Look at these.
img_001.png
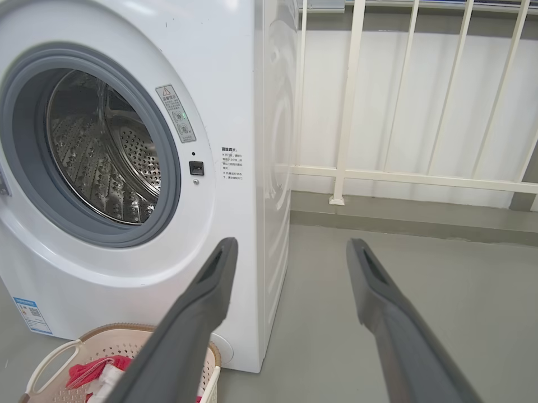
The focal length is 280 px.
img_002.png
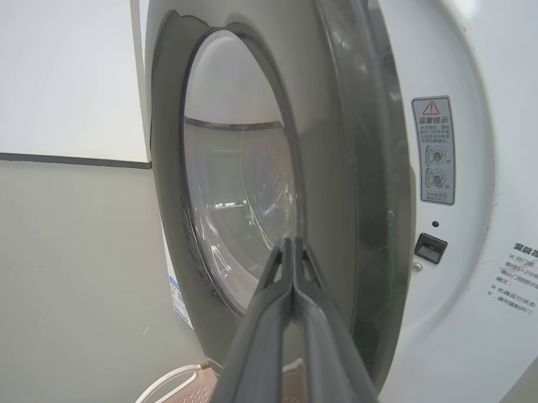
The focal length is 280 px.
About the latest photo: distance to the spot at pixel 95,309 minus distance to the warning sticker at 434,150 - 20 in
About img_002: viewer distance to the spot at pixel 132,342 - 26 in
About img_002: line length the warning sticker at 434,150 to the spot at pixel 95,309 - 33 in
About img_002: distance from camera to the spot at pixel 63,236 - 39 in
